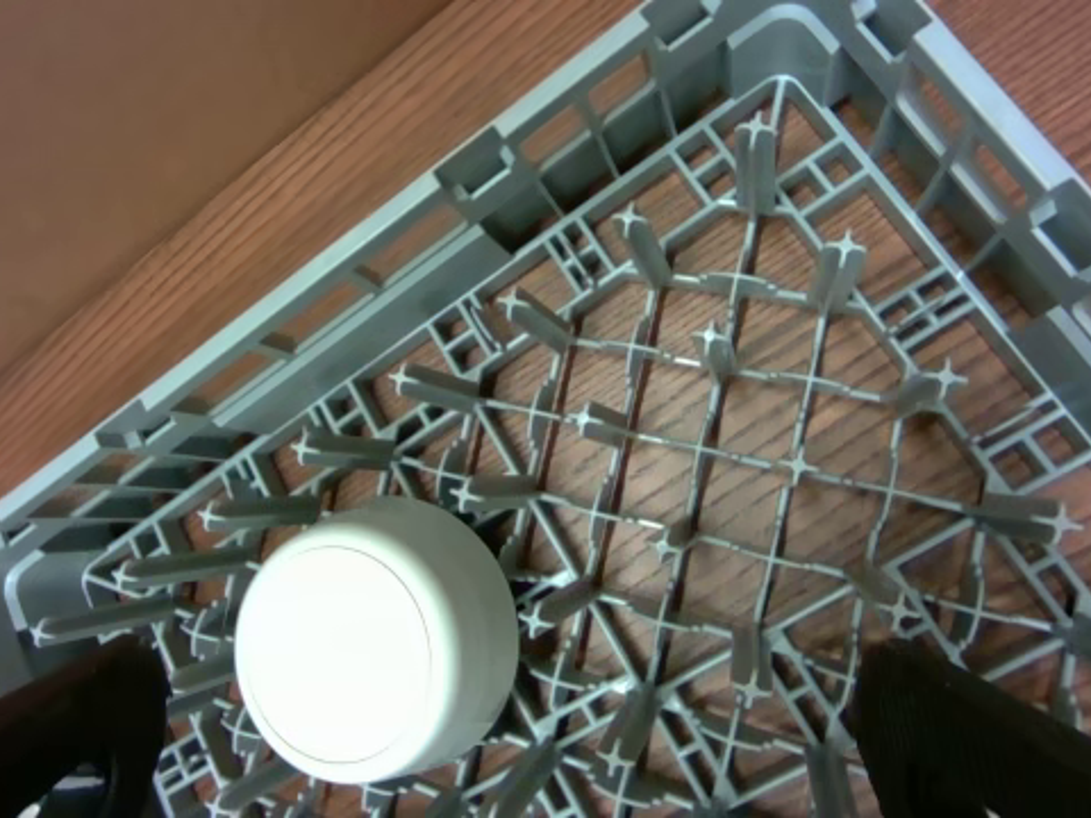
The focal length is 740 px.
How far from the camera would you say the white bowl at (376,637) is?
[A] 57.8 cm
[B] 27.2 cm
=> B
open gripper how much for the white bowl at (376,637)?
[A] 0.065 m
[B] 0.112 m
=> B
